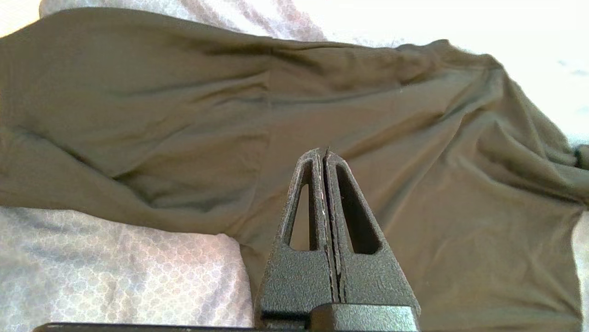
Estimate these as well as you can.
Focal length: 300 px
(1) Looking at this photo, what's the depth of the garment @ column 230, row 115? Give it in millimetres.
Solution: 241 mm.
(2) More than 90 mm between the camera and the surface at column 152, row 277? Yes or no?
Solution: Yes.
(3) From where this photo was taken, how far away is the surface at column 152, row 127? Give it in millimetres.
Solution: 223 mm.
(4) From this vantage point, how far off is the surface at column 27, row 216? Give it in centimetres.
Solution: 21.2 cm.
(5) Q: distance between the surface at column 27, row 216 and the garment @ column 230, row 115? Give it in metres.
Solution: 0.163 m.
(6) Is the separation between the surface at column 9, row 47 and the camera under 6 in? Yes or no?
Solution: No.
